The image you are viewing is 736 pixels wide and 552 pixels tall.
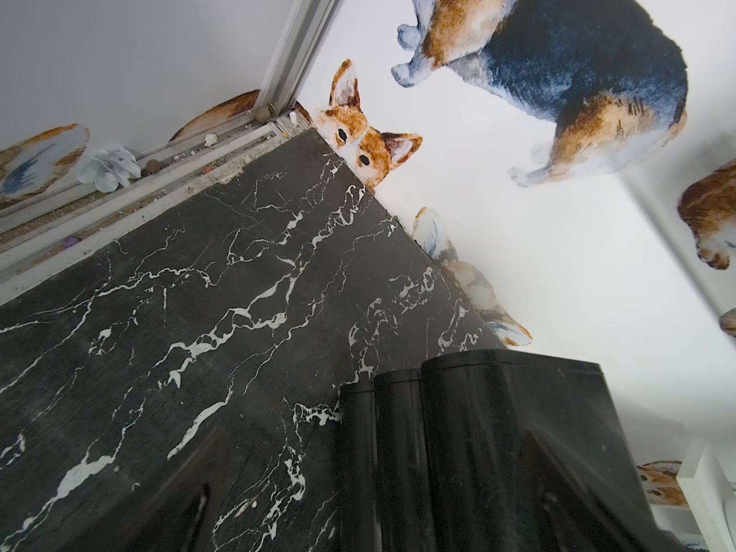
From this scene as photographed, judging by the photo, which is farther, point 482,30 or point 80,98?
point 482,30

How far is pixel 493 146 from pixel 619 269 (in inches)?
8.79

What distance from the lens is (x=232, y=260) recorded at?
306mm

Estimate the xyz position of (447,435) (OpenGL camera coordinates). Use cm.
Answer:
(4.8, -9.0, -18.7)

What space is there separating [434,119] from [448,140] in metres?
0.03

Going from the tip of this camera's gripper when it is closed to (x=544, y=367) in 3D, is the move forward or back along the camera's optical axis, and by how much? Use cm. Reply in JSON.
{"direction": "forward", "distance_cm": 10.8}

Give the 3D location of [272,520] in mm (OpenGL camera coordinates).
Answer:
(-74, -178, -246)

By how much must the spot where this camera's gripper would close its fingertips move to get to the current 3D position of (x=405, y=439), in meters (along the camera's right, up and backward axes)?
(0.023, -0.057, -0.119)

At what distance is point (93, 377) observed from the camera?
220mm

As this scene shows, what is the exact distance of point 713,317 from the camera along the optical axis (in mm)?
374

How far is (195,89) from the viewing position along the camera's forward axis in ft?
1.09

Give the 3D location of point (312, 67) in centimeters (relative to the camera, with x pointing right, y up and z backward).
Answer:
(-7.6, 26.8, -42.1)

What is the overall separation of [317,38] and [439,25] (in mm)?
153

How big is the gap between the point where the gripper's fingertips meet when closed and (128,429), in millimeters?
216

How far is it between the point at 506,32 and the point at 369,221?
0.25 meters

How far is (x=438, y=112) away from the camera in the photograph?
38.2 cm

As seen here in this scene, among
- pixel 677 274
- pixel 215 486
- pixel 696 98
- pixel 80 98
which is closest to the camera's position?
pixel 215 486

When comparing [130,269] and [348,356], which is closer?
[130,269]

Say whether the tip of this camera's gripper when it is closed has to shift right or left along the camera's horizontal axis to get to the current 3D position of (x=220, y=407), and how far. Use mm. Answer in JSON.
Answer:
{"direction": "left", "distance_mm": 122}

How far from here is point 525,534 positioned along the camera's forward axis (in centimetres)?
15.6

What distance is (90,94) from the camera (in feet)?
0.80

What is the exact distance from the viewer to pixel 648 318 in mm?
410

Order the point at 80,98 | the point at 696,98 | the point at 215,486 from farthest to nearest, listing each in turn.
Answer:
the point at 696,98 > the point at 80,98 > the point at 215,486

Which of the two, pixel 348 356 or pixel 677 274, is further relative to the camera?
pixel 677 274

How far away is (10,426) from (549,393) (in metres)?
0.33

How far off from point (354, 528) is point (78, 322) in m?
0.25

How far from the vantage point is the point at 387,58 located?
0.37m
